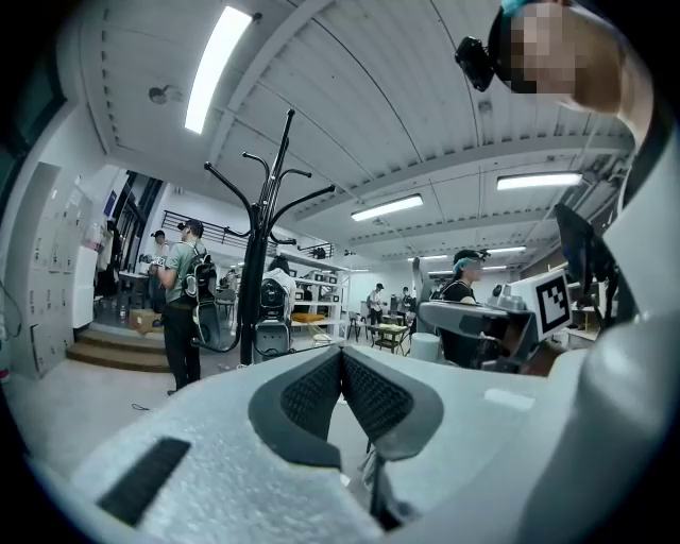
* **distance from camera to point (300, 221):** 11 feet
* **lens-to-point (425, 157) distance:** 5 feet
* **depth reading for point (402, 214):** 10 feet
